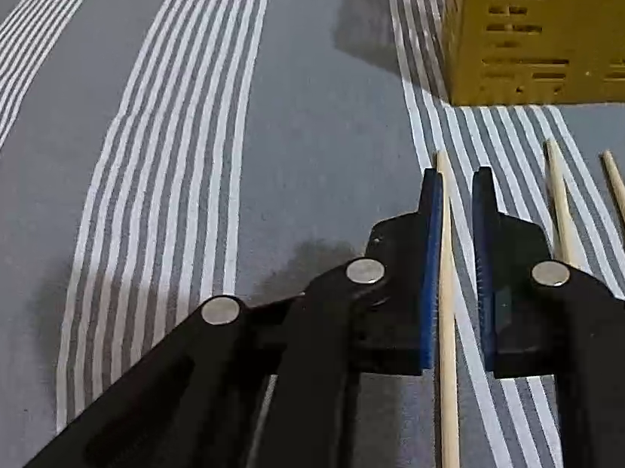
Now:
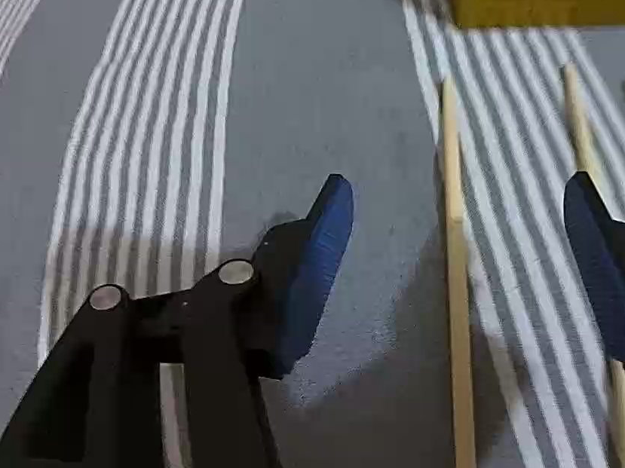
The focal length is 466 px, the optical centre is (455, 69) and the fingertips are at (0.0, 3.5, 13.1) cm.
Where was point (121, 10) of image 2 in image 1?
[138, 62]
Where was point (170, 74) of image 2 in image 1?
[186, 131]
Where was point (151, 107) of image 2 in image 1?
[168, 161]
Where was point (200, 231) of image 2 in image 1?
[216, 279]
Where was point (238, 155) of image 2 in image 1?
[251, 213]
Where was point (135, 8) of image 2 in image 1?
[151, 62]
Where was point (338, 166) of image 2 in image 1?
[343, 228]
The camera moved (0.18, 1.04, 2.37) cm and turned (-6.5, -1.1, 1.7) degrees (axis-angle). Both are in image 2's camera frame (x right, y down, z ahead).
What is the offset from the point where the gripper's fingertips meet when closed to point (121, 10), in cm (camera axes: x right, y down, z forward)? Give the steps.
In image 1: (138, 62)
Lens distortion: too large to triangulate
Estimated depth ≈ 23.0 cm
Right of the camera ≈ -20.5 cm
Down from the camera ≈ -3.6 cm
From the fingertips = (right, down, depth) − fingertips = (-20.5, -3.6, 23.0) − (0.0, 3.5, 13.1) = (-20.5, -7.1, 9.9) cm
Is that point where the fingertips would close? no
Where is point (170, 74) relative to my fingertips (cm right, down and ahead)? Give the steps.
In image 1: (186, 131)
Lens distortion: too large to triangulate
Estimated depth ≈ 20.0 cm
Right of the camera ≈ -14.1 cm
Down from the camera ≈ 0.2 cm
From the fingertips = (right, down, depth) − fingertips = (-14.1, 0.2, 20.0) − (0.0, 3.5, 13.1) = (-14.1, -3.3, 6.9) cm
Is that point where the fingertips would close? no
